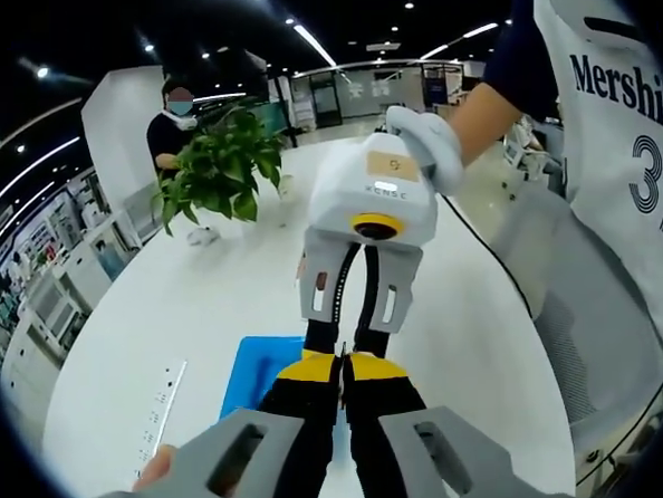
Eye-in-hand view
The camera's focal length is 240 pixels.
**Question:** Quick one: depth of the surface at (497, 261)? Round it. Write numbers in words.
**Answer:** Thirty-seven centimetres

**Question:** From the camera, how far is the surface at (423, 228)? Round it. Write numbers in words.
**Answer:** Eleven centimetres

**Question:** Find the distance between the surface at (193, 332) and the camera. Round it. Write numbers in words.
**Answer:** Thirty-eight centimetres

